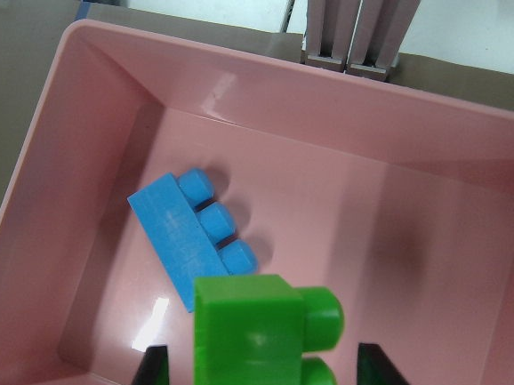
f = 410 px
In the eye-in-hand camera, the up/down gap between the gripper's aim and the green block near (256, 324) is 2.0 cm up.
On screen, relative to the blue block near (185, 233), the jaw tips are lower.
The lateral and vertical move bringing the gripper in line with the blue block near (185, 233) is 4.4 cm left and 3.0 cm up.
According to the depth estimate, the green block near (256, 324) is 14.7 cm from the camera.
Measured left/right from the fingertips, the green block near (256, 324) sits 0.3 cm left.
